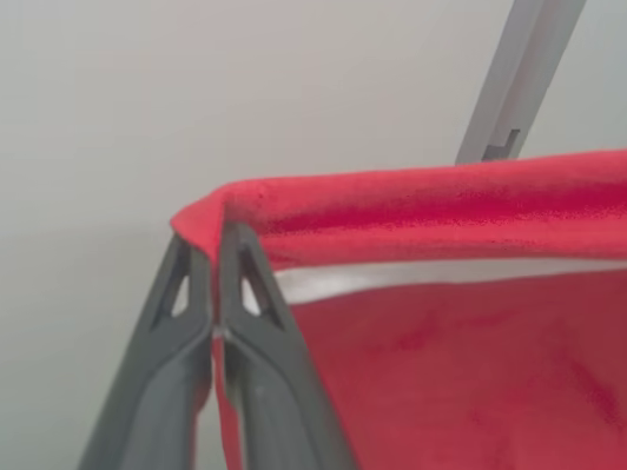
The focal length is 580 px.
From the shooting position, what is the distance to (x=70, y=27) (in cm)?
24.1

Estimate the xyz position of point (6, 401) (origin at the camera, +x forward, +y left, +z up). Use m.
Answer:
(0.370, 0.200, -0.110)

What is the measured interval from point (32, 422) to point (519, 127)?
0.396m

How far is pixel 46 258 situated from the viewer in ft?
1.030

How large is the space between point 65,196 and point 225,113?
96 millimetres

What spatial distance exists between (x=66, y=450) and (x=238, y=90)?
0.302 meters

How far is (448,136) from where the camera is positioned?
39.8 cm

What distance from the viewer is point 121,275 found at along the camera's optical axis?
346mm

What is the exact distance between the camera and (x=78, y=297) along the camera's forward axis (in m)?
0.342

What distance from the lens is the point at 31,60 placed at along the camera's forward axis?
0.242 m

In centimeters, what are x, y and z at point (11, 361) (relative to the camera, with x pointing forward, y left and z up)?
(35.1, 18.7, -8.0)

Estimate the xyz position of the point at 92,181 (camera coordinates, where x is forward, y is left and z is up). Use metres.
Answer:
(0.296, 0.117, 0.027)

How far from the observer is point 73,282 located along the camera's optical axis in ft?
1.093

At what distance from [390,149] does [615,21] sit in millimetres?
180

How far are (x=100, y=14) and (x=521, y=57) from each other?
0.273m

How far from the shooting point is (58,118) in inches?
10.46

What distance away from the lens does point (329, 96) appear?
0.331 m

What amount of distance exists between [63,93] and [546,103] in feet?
1.080
